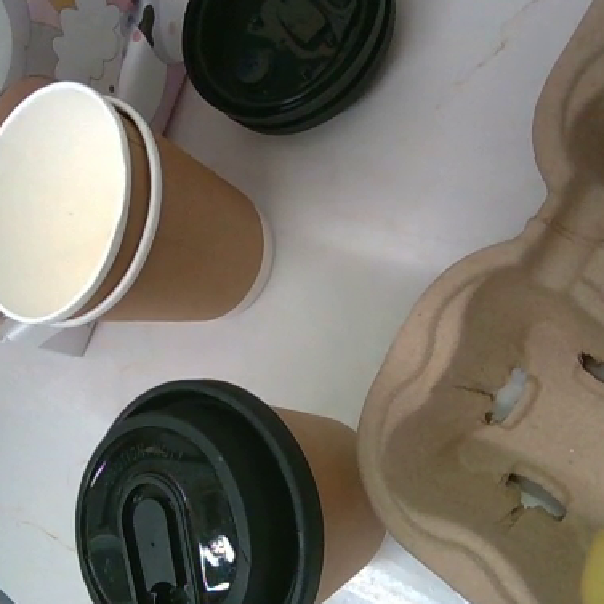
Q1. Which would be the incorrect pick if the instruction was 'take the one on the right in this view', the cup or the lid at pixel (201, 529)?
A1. The cup

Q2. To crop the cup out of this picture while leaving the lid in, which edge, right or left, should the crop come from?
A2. Left

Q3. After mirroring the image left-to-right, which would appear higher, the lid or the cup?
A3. The cup

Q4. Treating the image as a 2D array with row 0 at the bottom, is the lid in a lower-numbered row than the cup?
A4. Yes

